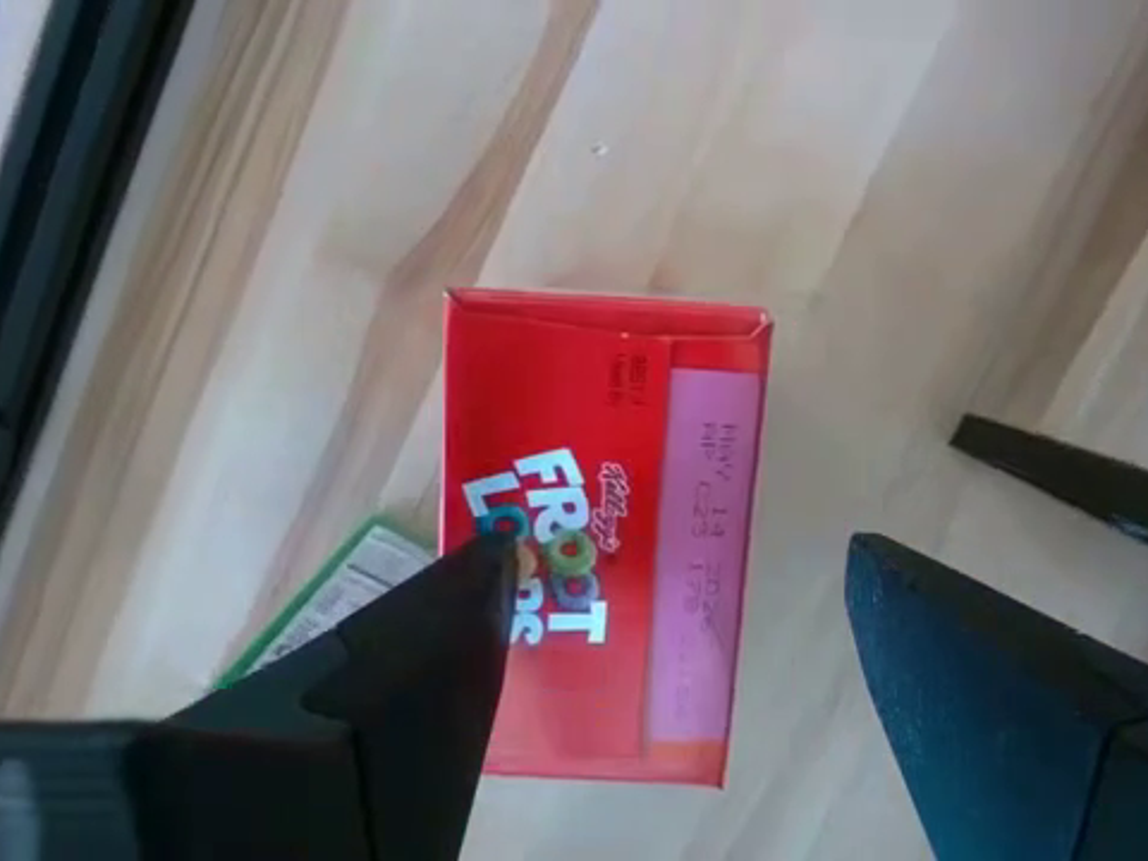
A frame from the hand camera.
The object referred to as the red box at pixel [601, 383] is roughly 70 millimeters long.
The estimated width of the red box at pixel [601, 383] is 43 millimeters.
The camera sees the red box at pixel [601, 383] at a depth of 105 millimeters.
